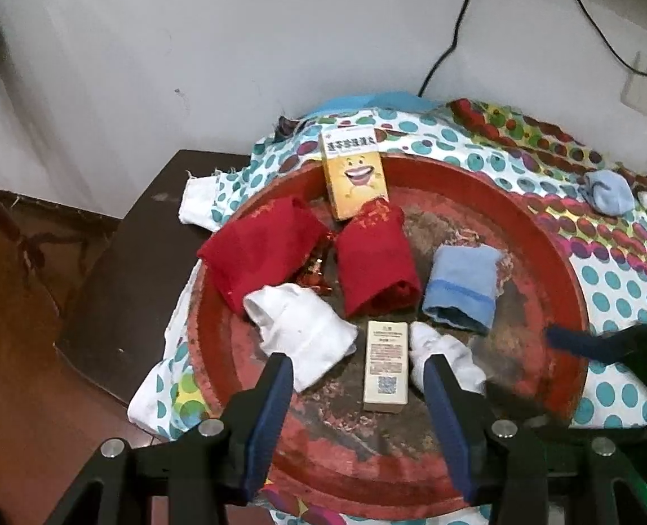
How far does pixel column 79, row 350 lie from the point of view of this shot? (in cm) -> Approx. 42.1 cm.
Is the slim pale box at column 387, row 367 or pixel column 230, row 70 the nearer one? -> The slim pale box at column 387, row 367.
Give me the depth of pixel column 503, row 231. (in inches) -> Approx. 12.4 in.
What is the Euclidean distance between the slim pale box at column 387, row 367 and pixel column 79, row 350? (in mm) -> Approx. 470 mm.
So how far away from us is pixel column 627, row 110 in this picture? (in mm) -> Approx. 305 mm.
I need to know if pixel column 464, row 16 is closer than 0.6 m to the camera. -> Yes.
